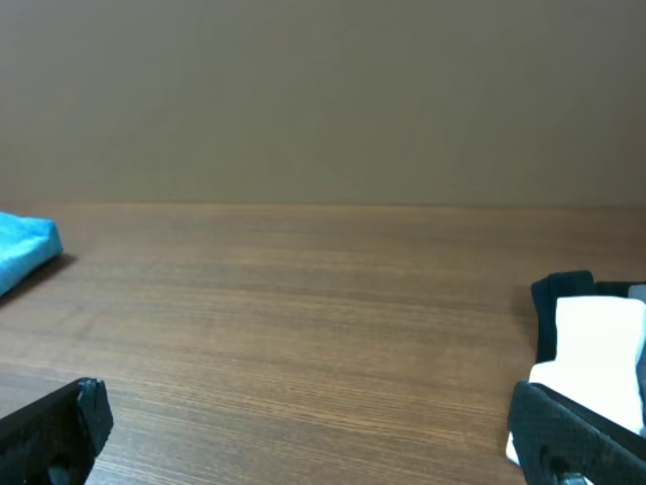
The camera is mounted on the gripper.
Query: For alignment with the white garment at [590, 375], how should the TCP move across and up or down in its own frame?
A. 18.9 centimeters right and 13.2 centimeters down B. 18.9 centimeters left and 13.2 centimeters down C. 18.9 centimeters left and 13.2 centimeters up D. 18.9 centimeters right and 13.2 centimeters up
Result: A
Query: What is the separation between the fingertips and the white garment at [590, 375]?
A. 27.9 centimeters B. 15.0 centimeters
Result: A
